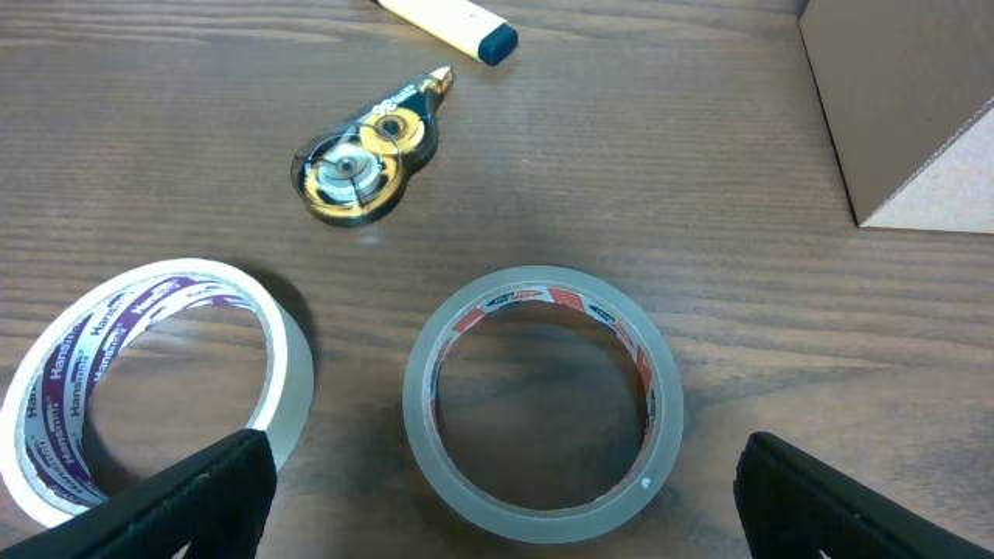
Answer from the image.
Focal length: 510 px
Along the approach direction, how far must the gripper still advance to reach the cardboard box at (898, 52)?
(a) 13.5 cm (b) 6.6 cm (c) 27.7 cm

a

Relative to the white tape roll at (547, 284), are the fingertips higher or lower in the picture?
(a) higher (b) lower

b

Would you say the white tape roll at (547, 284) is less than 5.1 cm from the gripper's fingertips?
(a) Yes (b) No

b

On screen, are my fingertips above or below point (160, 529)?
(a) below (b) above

b

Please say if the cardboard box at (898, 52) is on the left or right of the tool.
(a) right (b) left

a

